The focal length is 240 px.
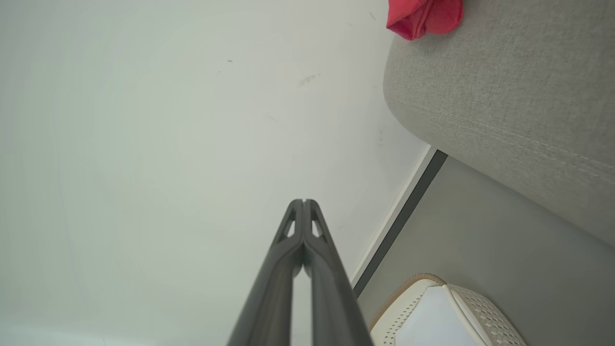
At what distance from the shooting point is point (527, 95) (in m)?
0.162

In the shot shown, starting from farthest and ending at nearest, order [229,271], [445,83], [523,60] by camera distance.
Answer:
[229,271] → [445,83] → [523,60]

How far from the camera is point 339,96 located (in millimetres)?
535

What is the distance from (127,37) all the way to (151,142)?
0.207 metres

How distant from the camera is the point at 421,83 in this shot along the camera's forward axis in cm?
28.6

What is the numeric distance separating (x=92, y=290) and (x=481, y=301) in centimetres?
102.7

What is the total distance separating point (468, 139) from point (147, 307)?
3.224ft

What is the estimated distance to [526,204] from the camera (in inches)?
16.96

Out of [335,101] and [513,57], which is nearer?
[513,57]

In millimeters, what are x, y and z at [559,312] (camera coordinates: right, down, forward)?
(401, 193, 341)

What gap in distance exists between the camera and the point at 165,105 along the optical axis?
1.626 ft

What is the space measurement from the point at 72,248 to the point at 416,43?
3.024 ft

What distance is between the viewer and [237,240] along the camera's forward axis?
0.687m

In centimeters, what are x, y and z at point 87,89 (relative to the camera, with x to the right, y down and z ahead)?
(-44.7, -20.9, 45.7)

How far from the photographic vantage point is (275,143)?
0.568 m

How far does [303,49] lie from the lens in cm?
48.1

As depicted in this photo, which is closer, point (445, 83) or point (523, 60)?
point (523, 60)

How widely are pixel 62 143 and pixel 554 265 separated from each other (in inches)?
39.00

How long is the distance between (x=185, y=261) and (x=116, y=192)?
0.268 metres

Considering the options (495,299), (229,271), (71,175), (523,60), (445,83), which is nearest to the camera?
(523,60)

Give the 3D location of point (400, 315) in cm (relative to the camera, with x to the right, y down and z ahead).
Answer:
(21.8, 28.8, 53.3)

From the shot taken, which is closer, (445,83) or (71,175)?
(445,83)

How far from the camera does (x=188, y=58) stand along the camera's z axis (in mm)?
462
